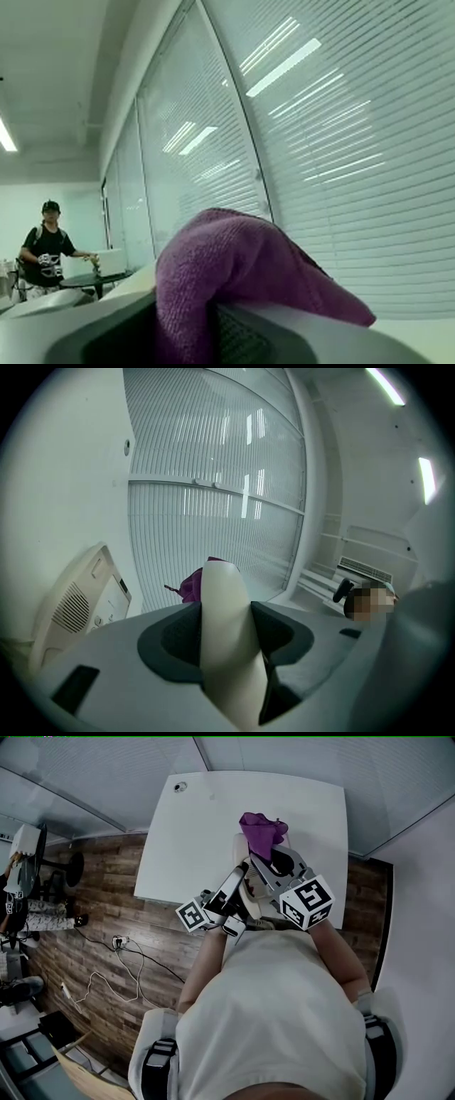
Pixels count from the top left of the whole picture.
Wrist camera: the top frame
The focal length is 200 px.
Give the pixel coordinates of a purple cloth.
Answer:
(238, 272)

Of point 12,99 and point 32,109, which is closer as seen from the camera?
point 12,99

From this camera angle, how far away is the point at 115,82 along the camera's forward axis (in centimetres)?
248.9

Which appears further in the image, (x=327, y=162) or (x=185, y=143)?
(x=185, y=143)

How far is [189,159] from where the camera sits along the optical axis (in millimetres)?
1022

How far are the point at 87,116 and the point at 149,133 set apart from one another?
8.966 ft

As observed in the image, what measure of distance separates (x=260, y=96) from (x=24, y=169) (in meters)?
5.03

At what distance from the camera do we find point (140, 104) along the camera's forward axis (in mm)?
1669

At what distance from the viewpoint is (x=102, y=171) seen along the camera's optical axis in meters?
3.65

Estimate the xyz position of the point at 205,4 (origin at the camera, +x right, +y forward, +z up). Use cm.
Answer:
(-6.7, 86.7, 94.3)

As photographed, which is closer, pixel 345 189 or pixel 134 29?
pixel 345 189

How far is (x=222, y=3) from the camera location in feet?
2.55

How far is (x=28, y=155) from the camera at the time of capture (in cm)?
305.8

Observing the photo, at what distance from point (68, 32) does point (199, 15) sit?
2.08 meters

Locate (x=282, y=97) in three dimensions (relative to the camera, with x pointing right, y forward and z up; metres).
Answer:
(0.178, 0.612, 0.263)

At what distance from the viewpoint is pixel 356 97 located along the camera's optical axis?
44.9cm

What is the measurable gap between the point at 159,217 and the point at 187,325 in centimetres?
137.5

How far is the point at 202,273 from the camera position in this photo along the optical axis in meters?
0.08
